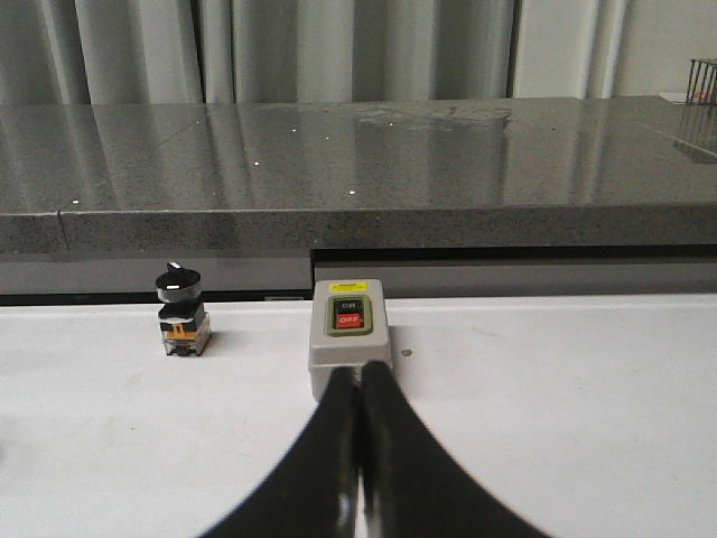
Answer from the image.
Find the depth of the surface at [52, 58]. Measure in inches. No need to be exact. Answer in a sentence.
In camera coordinates, the surface at [52, 58] has a depth of 41 in.
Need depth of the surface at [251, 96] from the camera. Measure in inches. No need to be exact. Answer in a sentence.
Seen from the camera, the surface at [251, 96] lies at a depth of 42 in.
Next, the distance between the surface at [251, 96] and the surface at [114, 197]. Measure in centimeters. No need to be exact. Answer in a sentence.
In the real scene, the surface at [251, 96] and the surface at [114, 197] are separated by 58 cm, point to point.
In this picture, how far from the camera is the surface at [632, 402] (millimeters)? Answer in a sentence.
Looking through the camera, the surface at [632, 402] is about 394 mm away.
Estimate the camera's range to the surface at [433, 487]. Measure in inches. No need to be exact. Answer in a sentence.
The camera sees the surface at [433, 487] at a depth of 3 in.
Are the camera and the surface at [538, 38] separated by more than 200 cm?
No.
